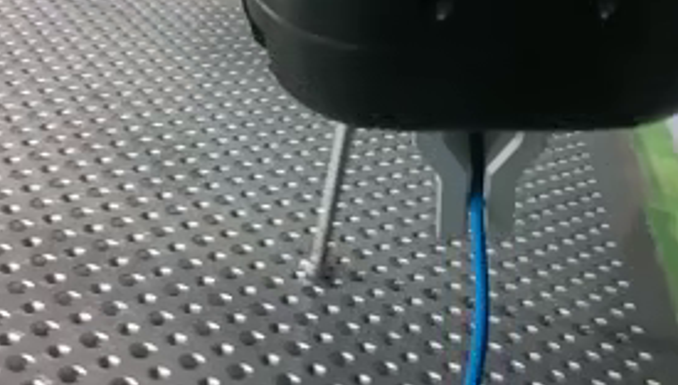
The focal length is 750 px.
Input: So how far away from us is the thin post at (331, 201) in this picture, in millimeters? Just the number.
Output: 359
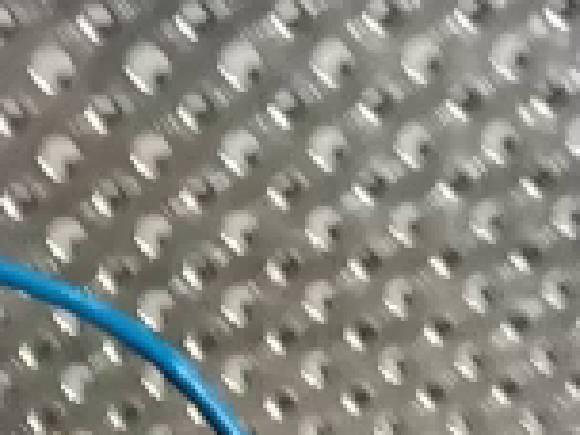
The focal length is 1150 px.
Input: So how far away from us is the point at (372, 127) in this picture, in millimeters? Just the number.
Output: 259
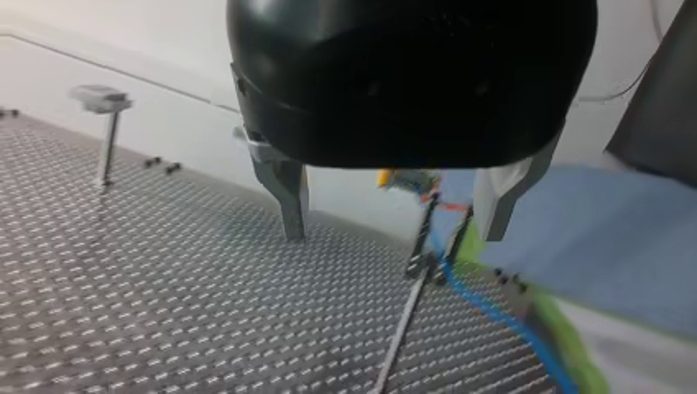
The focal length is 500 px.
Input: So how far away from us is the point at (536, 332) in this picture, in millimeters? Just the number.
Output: 593
